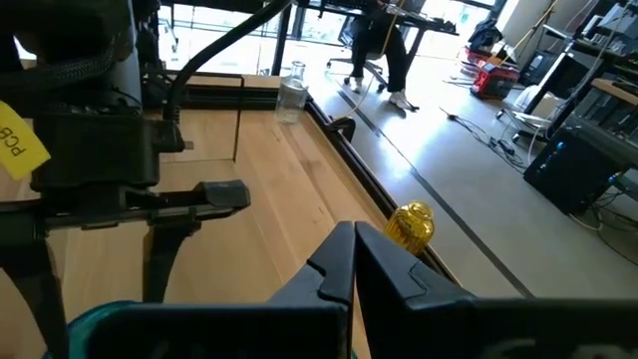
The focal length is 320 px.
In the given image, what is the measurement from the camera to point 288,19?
261.7cm

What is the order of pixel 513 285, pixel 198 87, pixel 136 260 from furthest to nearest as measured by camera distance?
pixel 513 285 → pixel 198 87 → pixel 136 260

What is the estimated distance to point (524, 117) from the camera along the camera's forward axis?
137.28 inches

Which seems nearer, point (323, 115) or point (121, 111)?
point (121, 111)

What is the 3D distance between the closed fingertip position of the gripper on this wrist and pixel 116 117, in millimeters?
126

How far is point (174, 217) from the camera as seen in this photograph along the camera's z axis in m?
0.206

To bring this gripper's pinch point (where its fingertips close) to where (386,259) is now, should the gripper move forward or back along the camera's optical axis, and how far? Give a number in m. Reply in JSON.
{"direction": "back", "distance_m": 0.034}

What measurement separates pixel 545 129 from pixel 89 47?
3.906 m

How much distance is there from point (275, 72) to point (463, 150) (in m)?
1.790

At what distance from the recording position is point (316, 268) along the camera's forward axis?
71mm

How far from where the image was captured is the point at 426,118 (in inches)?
127.99

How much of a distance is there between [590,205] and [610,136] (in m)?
0.548

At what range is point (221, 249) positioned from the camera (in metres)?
0.369

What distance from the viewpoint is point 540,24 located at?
14.594 feet

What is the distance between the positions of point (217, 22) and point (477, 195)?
9.379ft

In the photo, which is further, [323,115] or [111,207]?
[323,115]

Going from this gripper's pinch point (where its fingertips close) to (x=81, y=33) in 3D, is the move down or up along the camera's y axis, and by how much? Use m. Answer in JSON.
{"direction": "up", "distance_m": 0.089}

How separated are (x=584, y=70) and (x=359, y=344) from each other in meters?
3.884

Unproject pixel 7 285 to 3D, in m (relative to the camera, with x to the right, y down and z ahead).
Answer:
(-0.320, 0.106, 0.324)

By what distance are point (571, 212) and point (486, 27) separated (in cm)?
338.2

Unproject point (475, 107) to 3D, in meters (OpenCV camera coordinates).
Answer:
(1.790, -0.867, 3.845)

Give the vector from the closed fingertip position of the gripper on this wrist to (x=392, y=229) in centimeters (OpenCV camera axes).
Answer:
(8.5, 5.2, 34.8)

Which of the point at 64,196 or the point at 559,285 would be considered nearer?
the point at 64,196

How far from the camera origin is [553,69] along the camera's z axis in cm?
339.5

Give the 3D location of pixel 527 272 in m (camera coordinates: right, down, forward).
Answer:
(1.158, 0.528, 1.833)

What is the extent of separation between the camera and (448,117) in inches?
134.53

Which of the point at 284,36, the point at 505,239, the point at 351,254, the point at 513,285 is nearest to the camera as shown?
the point at 351,254
